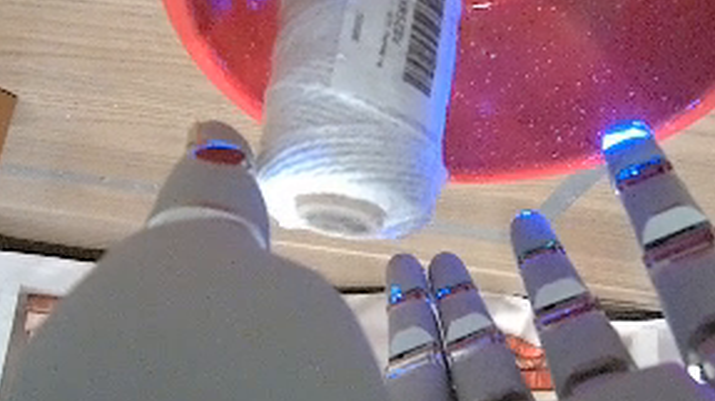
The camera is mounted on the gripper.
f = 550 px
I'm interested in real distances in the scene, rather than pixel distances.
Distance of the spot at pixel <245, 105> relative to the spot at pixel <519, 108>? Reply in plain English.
Best guess: 0.105 m.
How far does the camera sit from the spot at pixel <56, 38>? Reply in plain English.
Approximately 0.280 m.
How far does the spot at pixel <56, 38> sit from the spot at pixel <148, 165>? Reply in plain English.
They're about 0.137 m apart.
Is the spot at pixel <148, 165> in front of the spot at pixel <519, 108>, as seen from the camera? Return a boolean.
false
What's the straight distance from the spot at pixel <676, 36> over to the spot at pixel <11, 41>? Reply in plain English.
Straight line: 0.294 m.
